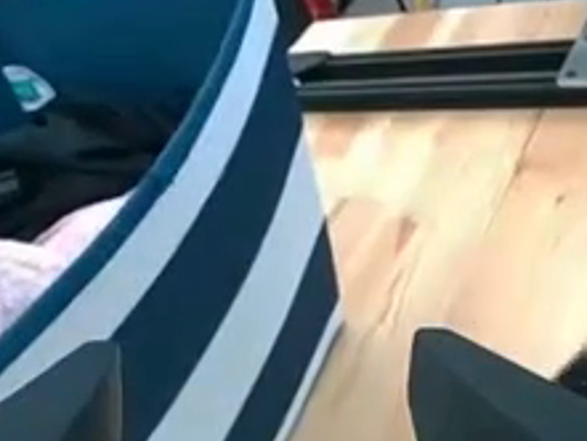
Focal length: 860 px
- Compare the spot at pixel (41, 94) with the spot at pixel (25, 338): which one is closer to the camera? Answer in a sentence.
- Between the spot at pixel (25, 338) and the spot at pixel (41, 94), the nearer to the camera turns out to be the spot at pixel (25, 338).
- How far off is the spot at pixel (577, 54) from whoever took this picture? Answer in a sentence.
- The distance from the camera to the spot at pixel (577, 54) is 750 millimeters.
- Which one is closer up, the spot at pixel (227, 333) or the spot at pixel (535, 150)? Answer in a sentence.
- Comparing the spot at pixel (227, 333) with the spot at pixel (535, 150), the nearer to the camera is the spot at pixel (227, 333).
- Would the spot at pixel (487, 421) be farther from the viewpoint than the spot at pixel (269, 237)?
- no
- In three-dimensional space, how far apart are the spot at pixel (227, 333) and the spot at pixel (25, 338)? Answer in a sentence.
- The distance of the spot at pixel (227, 333) from the spot at pixel (25, 338) is about 156 millimeters.
